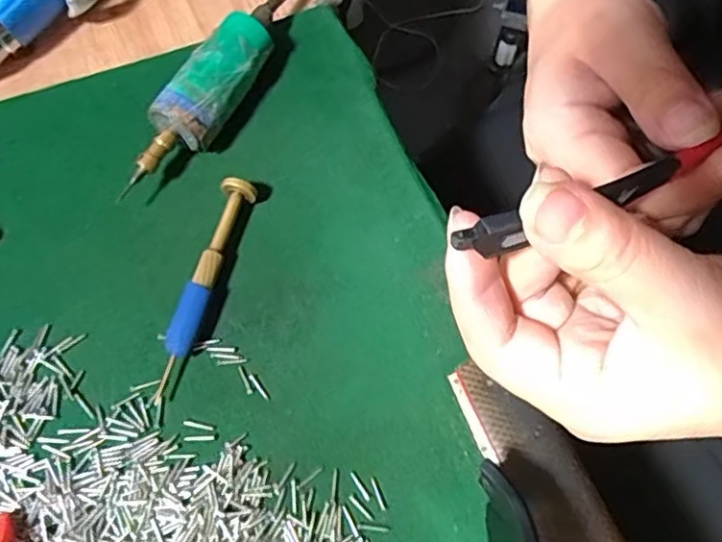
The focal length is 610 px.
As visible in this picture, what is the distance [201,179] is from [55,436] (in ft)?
0.401

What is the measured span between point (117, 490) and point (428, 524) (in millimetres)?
117

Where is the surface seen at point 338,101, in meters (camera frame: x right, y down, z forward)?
(-0.011, -0.083, 0.301)

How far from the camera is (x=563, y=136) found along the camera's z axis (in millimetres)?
197

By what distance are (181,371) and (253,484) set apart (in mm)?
54

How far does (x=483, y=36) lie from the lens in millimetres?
1284

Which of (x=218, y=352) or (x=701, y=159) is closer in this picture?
(x=701, y=159)

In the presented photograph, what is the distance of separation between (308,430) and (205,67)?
162 mm

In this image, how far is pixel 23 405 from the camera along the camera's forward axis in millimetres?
244

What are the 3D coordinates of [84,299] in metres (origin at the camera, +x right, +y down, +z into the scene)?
(-0.117, 0.012, 0.264)

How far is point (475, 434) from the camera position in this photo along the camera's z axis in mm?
239

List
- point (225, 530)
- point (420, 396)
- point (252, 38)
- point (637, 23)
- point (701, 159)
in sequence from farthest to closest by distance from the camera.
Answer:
1. point (252, 38)
2. point (420, 396)
3. point (225, 530)
4. point (637, 23)
5. point (701, 159)

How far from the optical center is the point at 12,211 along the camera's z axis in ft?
0.916

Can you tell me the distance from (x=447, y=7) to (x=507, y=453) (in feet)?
4.140

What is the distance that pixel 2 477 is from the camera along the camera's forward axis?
234 millimetres

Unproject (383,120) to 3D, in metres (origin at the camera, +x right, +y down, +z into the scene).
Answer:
(0.011, -0.072, 0.296)

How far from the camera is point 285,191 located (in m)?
0.283

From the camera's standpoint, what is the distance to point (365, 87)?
0.991 ft

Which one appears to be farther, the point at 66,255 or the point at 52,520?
the point at 66,255

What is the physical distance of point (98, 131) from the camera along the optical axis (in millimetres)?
292

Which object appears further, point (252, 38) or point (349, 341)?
point (252, 38)

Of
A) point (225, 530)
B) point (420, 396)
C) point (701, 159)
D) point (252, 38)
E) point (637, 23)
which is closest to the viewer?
point (701, 159)

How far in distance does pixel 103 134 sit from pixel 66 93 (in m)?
0.031
